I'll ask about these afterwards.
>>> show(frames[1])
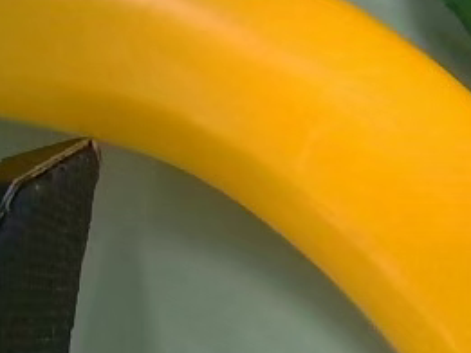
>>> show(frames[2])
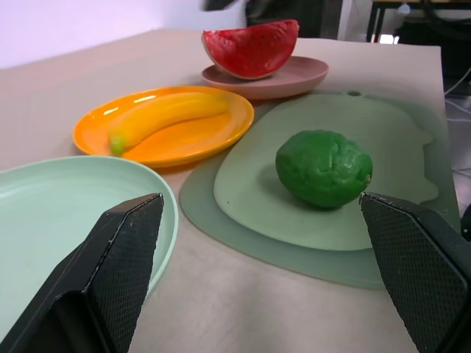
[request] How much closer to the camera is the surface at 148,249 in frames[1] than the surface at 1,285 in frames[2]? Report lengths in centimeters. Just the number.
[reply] 5.0
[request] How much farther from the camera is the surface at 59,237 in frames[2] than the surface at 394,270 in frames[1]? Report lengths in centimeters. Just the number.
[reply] 10.5
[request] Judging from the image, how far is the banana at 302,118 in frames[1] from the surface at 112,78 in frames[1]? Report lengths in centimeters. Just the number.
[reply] 2.7
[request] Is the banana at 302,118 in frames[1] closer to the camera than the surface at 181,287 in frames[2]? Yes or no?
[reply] yes
